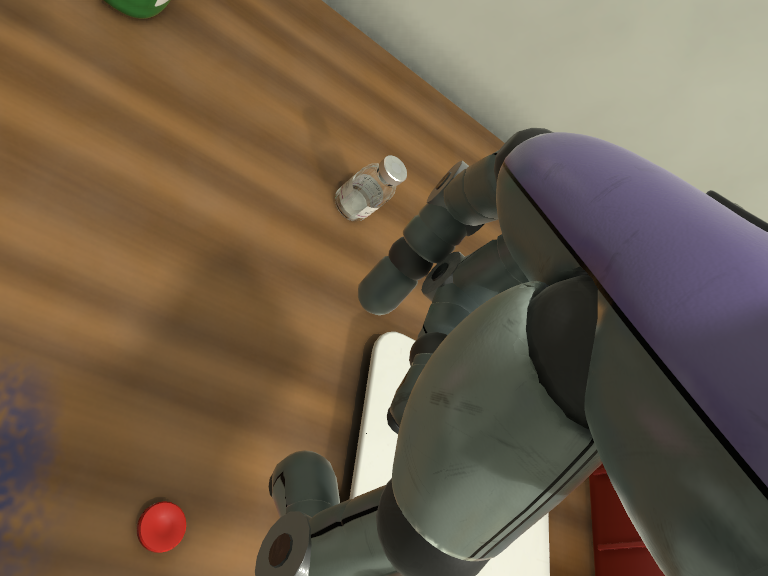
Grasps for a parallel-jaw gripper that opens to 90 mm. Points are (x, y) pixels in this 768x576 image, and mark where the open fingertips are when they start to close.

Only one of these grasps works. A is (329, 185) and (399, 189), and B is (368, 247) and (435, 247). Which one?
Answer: A

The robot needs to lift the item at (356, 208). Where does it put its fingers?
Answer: [[344, 163], [388, 219]]

